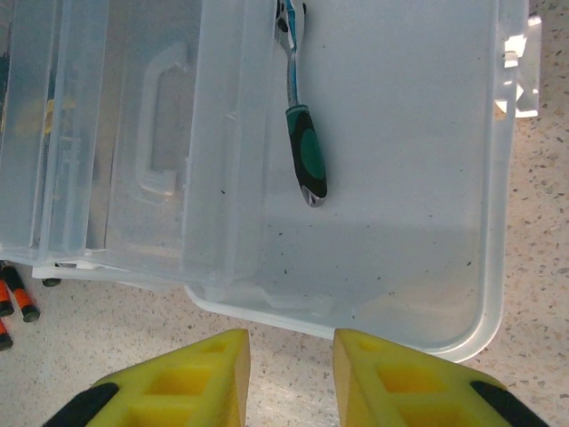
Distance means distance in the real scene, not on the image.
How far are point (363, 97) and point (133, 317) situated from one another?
0.274 metres

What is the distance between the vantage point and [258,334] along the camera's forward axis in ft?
0.823

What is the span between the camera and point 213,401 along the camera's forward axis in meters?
0.058

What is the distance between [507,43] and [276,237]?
17.0 cm

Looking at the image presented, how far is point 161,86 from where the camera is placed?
1.058ft

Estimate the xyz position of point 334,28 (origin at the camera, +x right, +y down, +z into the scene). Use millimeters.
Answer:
(33, -129, 236)

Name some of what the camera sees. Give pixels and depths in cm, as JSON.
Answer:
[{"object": "green-and-black handle", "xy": [305, 157], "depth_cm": 21.9}, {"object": "case", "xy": [498, 222], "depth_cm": 12.3}]

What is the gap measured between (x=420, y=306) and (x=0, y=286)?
20.12 inches

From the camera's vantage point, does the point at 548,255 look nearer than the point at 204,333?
Yes

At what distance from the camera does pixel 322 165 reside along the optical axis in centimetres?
22.0

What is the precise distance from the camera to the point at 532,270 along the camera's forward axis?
0.172 metres

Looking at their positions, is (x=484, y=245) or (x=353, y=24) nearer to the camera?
(x=484, y=245)

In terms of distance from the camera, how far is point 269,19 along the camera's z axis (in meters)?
0.257

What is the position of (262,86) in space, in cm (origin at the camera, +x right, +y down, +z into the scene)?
(-1.7, -9.6, 25.7)

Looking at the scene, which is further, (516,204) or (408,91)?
(408,91)

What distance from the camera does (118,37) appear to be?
36.2cm

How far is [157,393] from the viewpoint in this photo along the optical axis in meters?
0.067

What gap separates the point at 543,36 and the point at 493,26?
0.078 m
